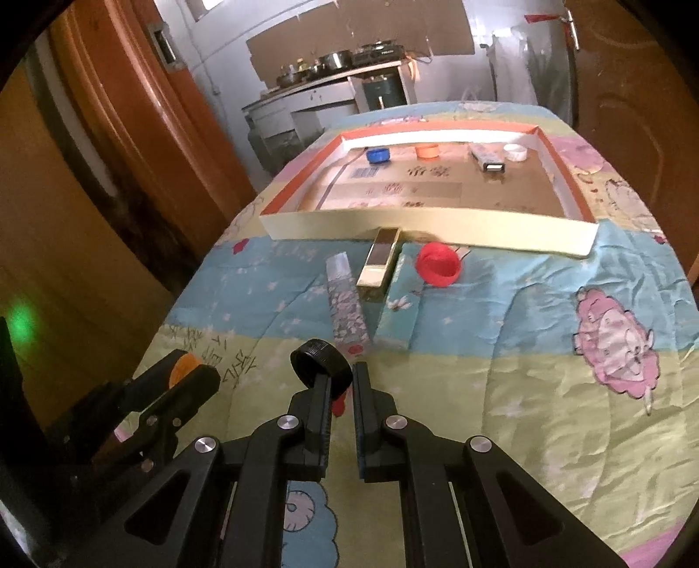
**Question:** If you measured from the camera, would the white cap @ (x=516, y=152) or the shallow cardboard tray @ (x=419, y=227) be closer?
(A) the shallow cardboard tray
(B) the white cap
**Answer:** A

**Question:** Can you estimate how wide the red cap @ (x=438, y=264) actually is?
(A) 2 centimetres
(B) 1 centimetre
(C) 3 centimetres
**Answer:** C

